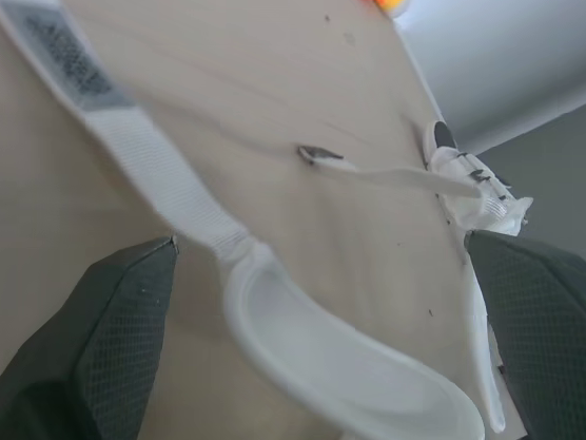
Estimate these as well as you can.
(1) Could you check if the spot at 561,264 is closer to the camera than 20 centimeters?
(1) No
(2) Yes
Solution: 2
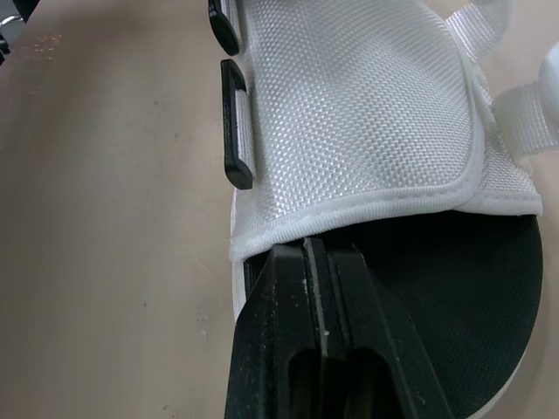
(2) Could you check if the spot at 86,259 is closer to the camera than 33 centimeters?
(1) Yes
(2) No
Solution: 1
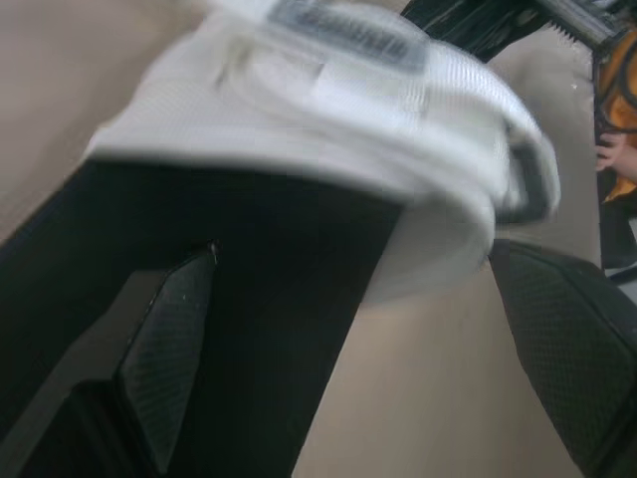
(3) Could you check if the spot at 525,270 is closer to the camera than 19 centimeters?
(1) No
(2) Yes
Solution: 2
